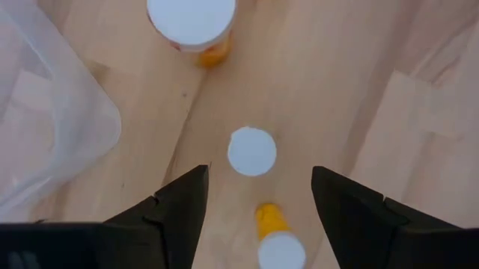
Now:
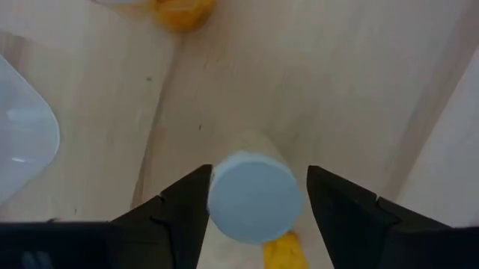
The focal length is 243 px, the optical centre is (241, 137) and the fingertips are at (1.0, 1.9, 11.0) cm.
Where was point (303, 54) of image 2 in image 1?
[284, 80]
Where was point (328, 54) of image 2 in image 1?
[300, 80]
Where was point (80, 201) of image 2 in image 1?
[126, 178]
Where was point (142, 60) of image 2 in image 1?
[181, 83]
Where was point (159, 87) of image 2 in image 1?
[191, 101]
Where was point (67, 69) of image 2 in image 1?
[133, 86]
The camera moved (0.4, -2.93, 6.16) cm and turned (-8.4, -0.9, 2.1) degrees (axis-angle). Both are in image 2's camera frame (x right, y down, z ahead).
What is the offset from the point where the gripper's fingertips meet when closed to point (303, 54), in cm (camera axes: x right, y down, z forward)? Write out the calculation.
In image 1: (284, 80)
Lens distortion: small
With the camera's turn undone = (284, 80) rotated by (8.4, 0.9, -2.1) degrees = (287, 39)
Shift in x = 287 - 303 = -16 px
Pixels from centre = 287 - 241 = 46 px
Depth = (focal length * move right - pixels from centre * move ahead) / shift = (243 * 0.4 - 46 * 6.16) / (-16) = (97.2 - 283.36) / (-16) = -186.16 / (-16) = 11.6 cm
Right of the camera = (x - centre x) * depth / focal length = (303 - 241) * 11.6 / 243 = 3.0 cm
Down from the camera = (y - centre y) * depth / focal length = (54 - 137) * 11.6 / 243 = -4.0 cm
Offset = (right, down, depth) - fingertips = (3.0, -4.0, 11.6) - (1.0, 1.9, 11.0) = (2.0, -5.9, 0.6) cm
Between the fingers? no
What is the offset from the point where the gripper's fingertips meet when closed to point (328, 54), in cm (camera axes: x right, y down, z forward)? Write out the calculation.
In image 1: (300, 80)
Lens distortion: small
With the camera's turn undone = (300, 80) rotated by (8.4, 0.9, -2.1) degrees = (304, 38)
Shift in x = 304 - 328 = -24 px
Pixels from centre = 304 - 241 = 63 px
Depth = (focal length * move right - pixels from centre * move ahead) / shift = (243 * 0.4 - 63 * 6.16) / (-24) = (97.2 - 388.08) / (-24) = -290.88 / (-24) = 12.1 cm
Right of the camera = (x - centre x) * depth / focal length = (328 - 241) * 12.1 / 243 = 4.3 cm
Down from the camera = (y - centre y) * depth / focal length = (54 - 137) * 12.1 / 243 = -4.1 cm
Offset = (right, down, depth) - fingertips = (4.3, -4.1, 12.1) - (1.0, 1.9, 11.0) = (3.3, -6.0, 1.1) cm
Between the fingers? no
